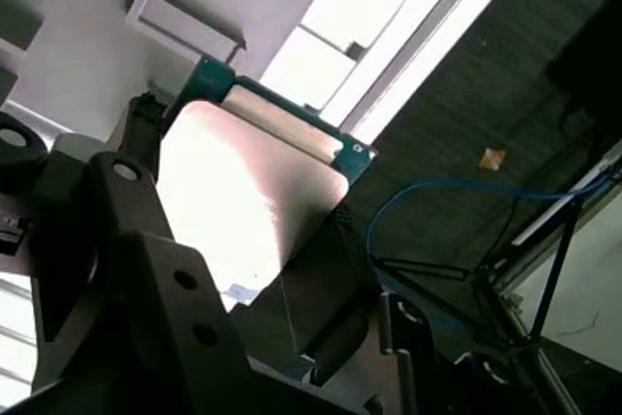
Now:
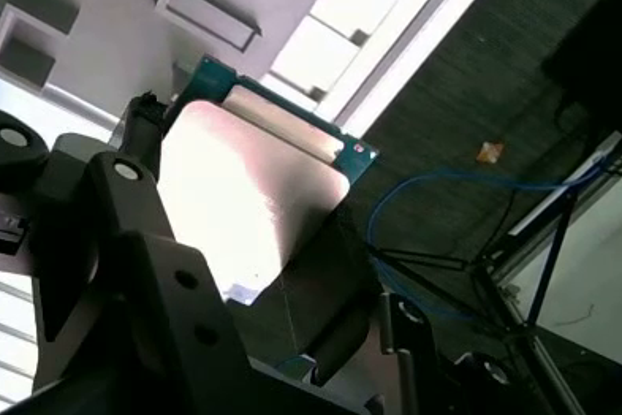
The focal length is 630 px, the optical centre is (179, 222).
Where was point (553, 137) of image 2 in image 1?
[557, 143]
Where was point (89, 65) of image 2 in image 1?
[56, 82]
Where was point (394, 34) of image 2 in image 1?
[395, 46]
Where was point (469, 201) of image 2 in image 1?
[470, 209]
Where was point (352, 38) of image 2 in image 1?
[347, 52]
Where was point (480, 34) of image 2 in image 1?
[482, 38]
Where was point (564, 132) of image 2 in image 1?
[568, 138]
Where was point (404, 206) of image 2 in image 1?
[404, 214]
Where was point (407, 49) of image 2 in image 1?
[408, 64]
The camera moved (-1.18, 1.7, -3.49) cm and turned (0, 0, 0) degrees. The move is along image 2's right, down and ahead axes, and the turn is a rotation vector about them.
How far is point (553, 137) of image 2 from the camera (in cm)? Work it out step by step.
In image 1: (557, 143)
Lens distortion: small
With the camera's turn undone = (557, 143) rotated by (0, 0, 0) degrees = (557, 143)
Parallax in y = 143 - 137 = 6 px, too small to triangulate
Depth by eye ~ 127.1 cm
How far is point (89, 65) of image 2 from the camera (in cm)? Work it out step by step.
In image 1: (56, 82)
Lens distortion: small
With the camera's turn undone = (56, 82) rotated by (0, 0, 0) degrees = (56, 82)
Parallax in x = 56 - 89 = -33 px
Pixels from centre = 56 - 179 = -123 px
Depth = (focal length * move right - pixels from centre * move ahead) / parallax = (630 * (-1.18) - (-123) * (-3.49)) / (-33) = (-743.4 - 429.27) / (-33) = -1172.67 / (-33) = 35.5 cm
